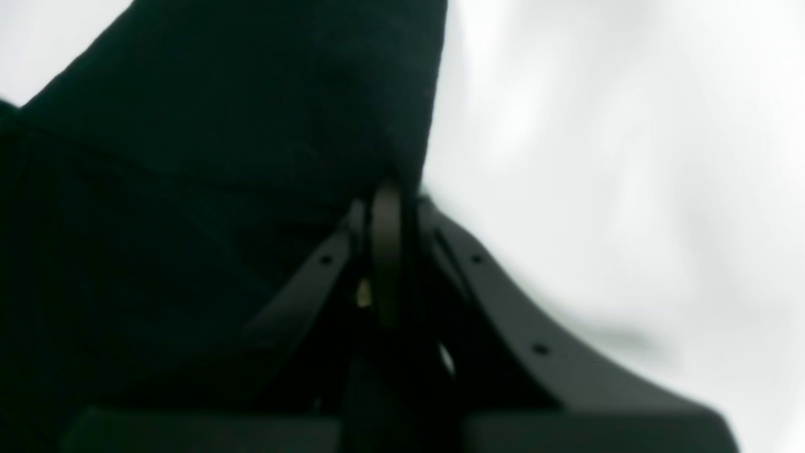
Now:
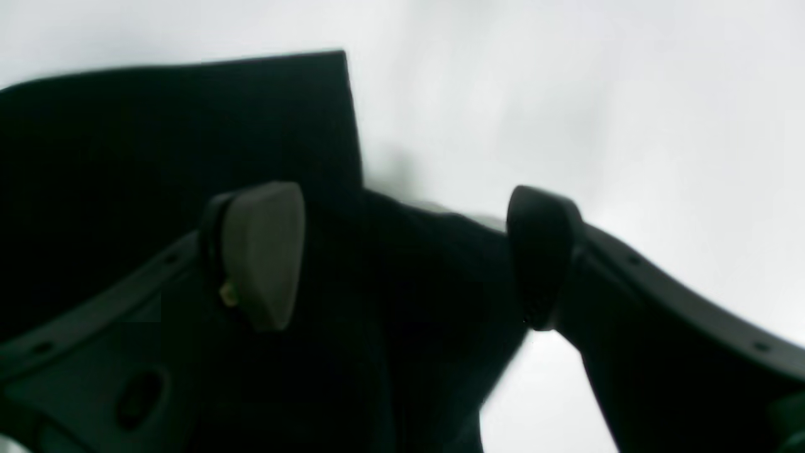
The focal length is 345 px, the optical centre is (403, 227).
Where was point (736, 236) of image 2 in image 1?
out of view
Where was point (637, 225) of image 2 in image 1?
out of view
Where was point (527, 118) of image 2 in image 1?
out of view
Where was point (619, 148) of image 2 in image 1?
out of view
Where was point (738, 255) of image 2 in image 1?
out of view
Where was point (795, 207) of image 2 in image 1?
out of view
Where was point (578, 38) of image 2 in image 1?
out of view
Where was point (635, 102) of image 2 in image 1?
out of view
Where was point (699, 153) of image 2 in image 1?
out of view
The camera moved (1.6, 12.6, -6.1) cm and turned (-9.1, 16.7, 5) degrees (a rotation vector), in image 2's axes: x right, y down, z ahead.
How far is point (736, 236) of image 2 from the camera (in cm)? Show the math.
Same point in image 1: out of view, so can't triangulate
Depth ≈ 19.9 cm
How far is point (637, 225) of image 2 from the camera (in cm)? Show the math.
Same point in image 1: out of view, so can't triangulate
Depth ≈ 19.8 cm
